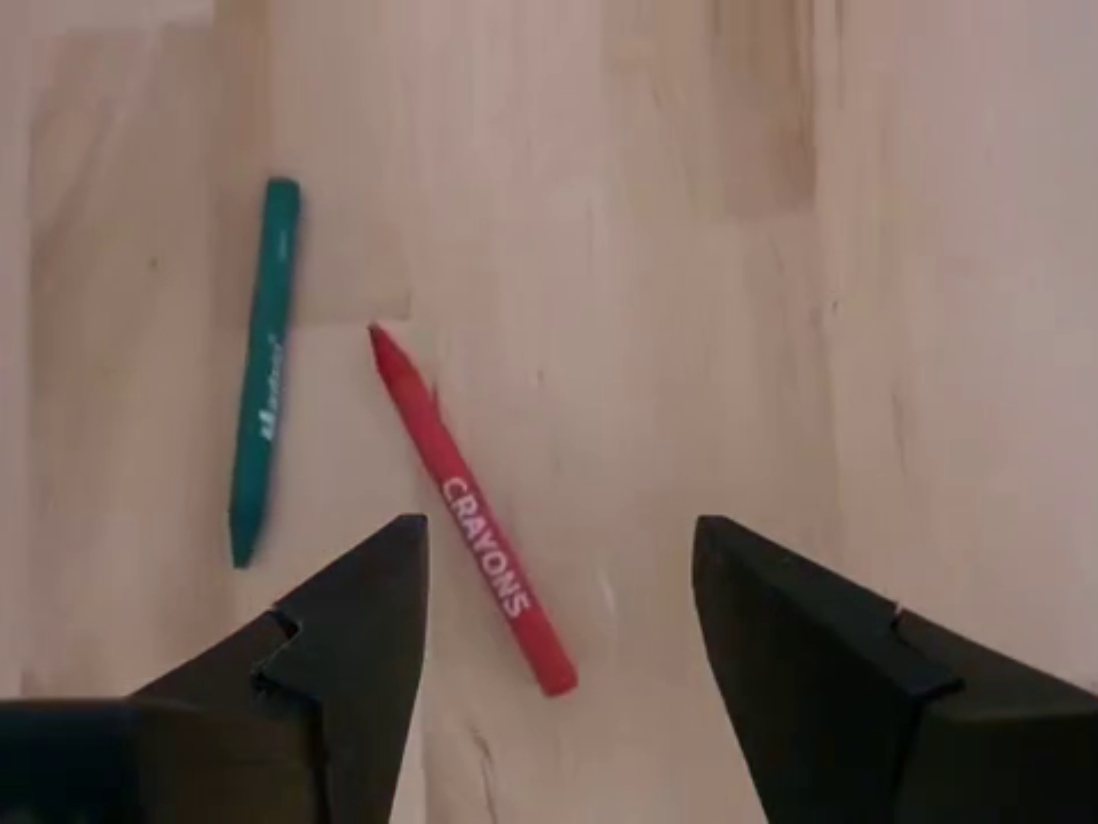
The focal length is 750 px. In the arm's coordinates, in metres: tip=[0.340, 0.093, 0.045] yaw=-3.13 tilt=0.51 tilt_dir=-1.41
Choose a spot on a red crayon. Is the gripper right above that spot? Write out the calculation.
Red crayon: pixel (470, 513)
Spot straight below the gripper: (569, 534)
Offset right in the image ~ -0.021 m
Offset up in the image ~ 0.004 m
Image right, in the arm's axes = (cos(yaw), sin(yaw)) = (cos(-3.13), sin(-3.13)) = (-1.000, -0.012)
Image up, in the arm's axes = (-sin(yaw), cos(yaw)) = (0.012, -1.000)
Move = offset right * image right + offset up * image up = -0.021 * (-1.000, -0.012) + 0.004 * (0.012, -1.000) = (0.021, -0.004) m
Target = tip + move = (0.340, 0.093) + (0.021, -0.004) = (0.361, 0.089) m
Distance to move = sqrt(0.021**2 + (-0.004)**2) = 0.021 m
Lined up (within 0.02 m)? 0.021 >= 0.02, so no
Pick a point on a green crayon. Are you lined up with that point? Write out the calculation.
Green crayon: pixel (261, 374)
Spot straight below the gripper: (569, 534)
Offset right in the image ~ -0.068 m
Offset up in the image ~ 0.036 m
Image right, in the arm's axes = (cos(yaw), sin(yaw)) = (cos(-3.13), sin(-3.13)) = (-1.000, -0.012)
Image up, in the arm's axes = (-sin(yaw), cos(yaw)) = (0.012, -1.000)
Move = offset right * image right + offset up * image up = -0.068 * (-1.000, -0.012) + 0.036 * (0.012, -1.000) = (0.068, -0.035) m
Target = tip + move = (0.340, 0.093) + (0.068, -0.035) = (0.408, 0.058) m
Distance to move = sqrt(0.068**2 + (-0.035)**2) = 0.076 m
Lined up (within 0.02 m)? 0.076 >= 0.02, so no
